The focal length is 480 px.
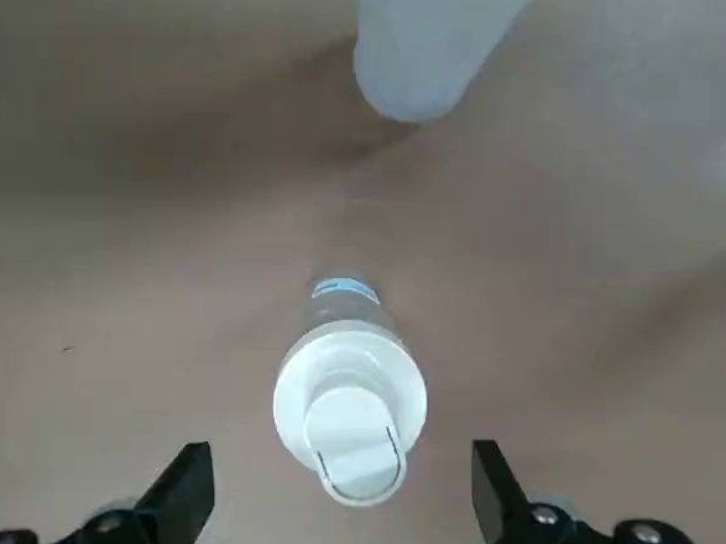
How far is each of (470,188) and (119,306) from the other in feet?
0.981

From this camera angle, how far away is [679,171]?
1.313 ft

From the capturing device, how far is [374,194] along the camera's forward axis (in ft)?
1.271

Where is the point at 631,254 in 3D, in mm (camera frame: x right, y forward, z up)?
(232, 406, 15)

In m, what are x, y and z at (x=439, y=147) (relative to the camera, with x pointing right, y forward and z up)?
(0.062, 0.386, 0.100)

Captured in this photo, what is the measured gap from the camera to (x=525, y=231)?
398 millimetres

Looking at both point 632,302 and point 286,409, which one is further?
point 632,302

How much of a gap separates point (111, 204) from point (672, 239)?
465mm

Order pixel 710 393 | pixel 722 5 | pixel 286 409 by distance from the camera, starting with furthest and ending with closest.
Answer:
pixel 710 393
pixel 722 5
pixel 286 409

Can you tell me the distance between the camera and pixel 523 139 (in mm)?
390

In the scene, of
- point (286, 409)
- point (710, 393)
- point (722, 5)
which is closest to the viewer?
point (286, 409)

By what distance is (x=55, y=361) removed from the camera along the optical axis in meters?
0.387

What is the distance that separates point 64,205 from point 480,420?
383 millimetres

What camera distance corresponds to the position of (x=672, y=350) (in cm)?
41.9

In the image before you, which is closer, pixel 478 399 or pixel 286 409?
pixel 286 409

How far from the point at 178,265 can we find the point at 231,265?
0.137 ft

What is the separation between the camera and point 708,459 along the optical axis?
434 mm

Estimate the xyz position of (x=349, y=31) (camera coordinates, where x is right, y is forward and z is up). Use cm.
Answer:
(-1.0, 37.3, 18.6)

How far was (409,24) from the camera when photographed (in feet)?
0.750

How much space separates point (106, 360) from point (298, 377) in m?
0.281

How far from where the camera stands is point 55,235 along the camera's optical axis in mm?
376

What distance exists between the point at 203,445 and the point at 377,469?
0.054m

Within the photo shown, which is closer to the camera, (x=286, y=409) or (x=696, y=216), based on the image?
(x=286, y=409)
